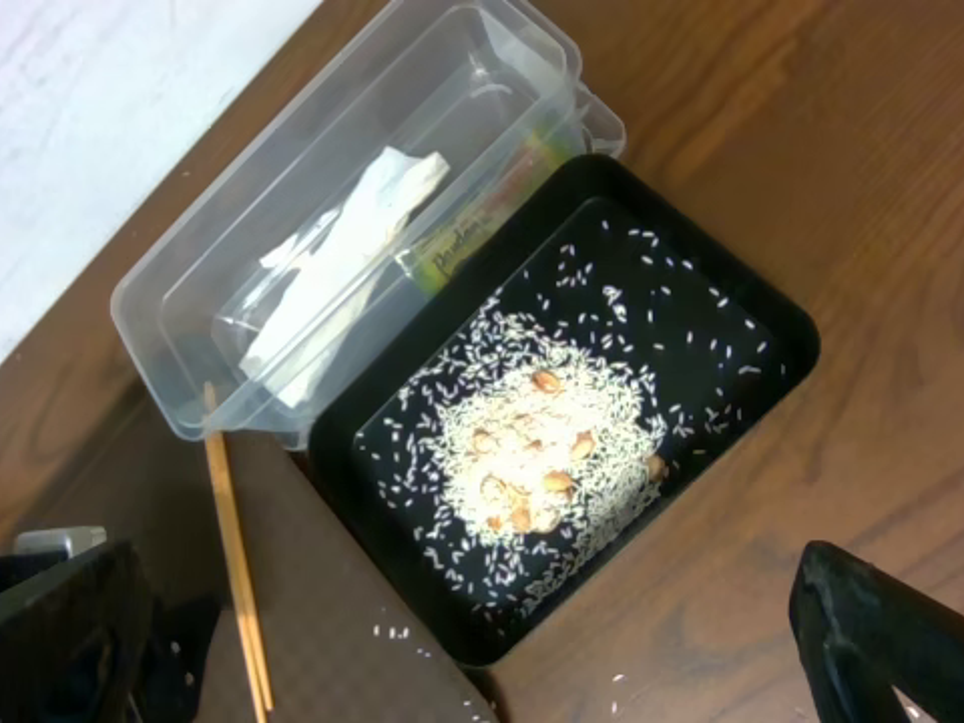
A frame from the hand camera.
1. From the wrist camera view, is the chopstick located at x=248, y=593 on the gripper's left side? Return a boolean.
True
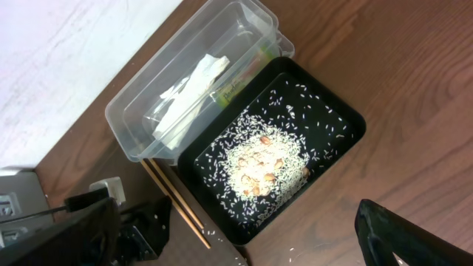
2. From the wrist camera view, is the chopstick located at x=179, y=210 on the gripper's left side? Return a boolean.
True
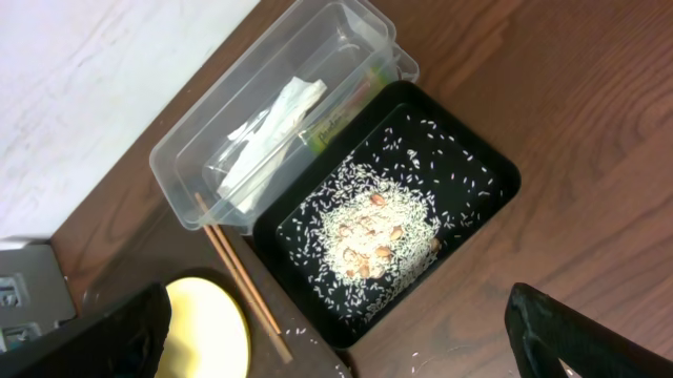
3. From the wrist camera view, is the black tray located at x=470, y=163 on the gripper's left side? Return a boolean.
False
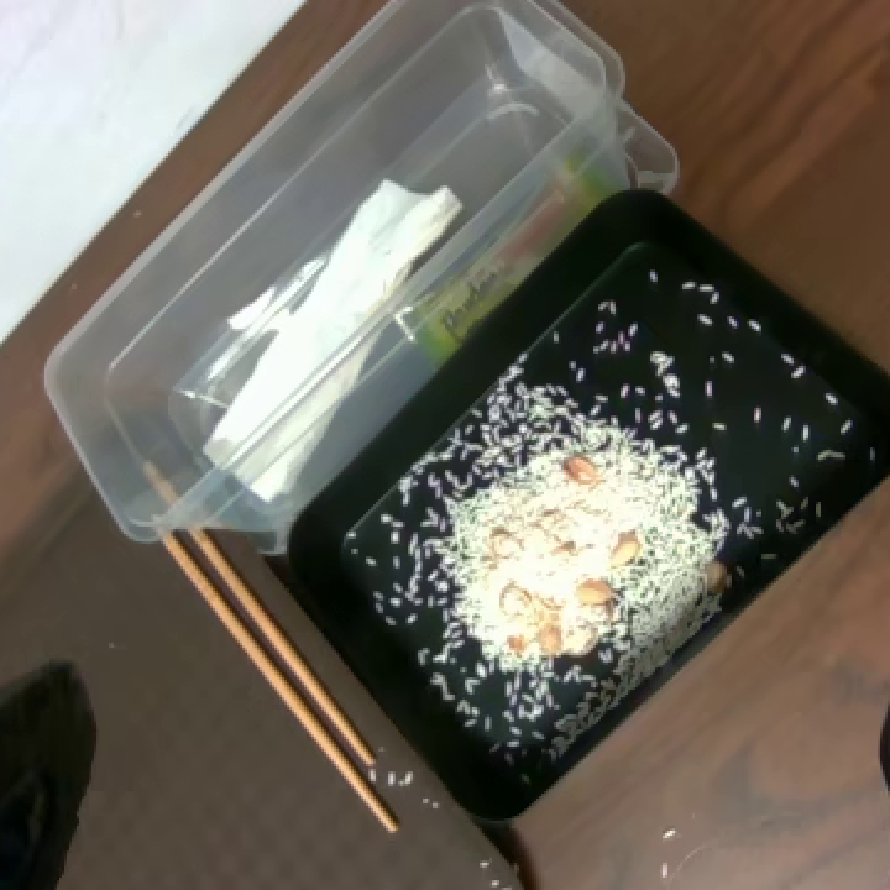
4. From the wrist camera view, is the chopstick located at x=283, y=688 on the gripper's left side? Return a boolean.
True
